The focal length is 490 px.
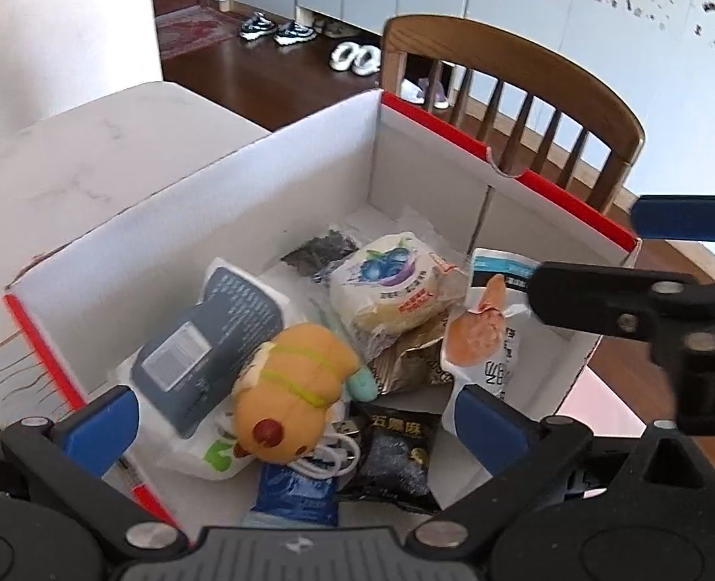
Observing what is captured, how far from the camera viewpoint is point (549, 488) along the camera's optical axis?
7.6cm

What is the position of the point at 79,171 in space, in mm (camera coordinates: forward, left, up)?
(412, 266, 115)

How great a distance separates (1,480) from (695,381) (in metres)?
0.140

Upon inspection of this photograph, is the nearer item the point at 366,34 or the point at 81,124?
the point at 81,124

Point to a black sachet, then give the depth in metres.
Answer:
[395,453], 0.241 metres

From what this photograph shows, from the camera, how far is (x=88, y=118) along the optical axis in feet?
1.550

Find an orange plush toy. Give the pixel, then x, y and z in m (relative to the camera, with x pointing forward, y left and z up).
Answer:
[296, 394], at (0.216, 0.026, -0.046)

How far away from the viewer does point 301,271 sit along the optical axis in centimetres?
33.2

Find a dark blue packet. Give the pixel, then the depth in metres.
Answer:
(204, 354), 0.236 metres

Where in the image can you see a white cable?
(336, 456)

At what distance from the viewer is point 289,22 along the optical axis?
2367 millimetres

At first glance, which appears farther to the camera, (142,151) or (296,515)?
(142,151)

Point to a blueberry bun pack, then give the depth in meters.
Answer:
[392,278], 0.282 meters

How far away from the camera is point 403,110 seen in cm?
32.7

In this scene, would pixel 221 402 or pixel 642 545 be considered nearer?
pixel 642 545

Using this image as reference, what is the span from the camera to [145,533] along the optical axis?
2.31 inches

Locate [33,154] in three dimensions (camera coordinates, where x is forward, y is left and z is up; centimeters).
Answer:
(42.3, 33.7, 14.3)

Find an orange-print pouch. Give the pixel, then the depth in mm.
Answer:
(484, 334), 267 mm

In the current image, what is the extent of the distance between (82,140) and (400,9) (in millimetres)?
1879

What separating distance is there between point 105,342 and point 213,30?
2698 millimetres

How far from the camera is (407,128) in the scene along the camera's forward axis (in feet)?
1.089

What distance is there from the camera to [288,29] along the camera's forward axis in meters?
2.314
